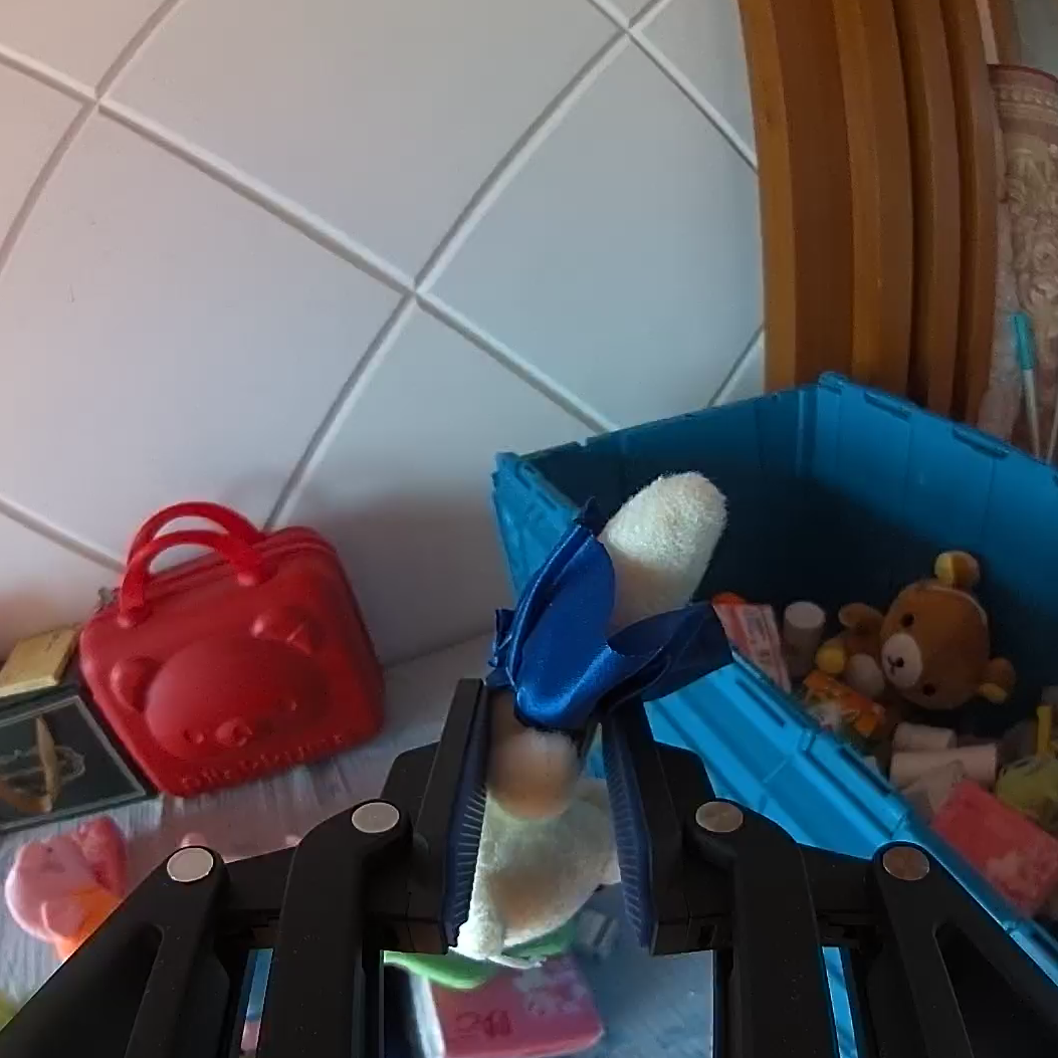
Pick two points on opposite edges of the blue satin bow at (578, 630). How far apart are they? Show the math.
Real span ≈ 2.9 cm
Edges: (527, 585), (655, 698)
Span in pixels = √((655 - 527)² + (698 - 585)²) = 171 px
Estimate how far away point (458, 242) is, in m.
0.609
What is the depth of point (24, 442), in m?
0.481
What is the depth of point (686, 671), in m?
0.114
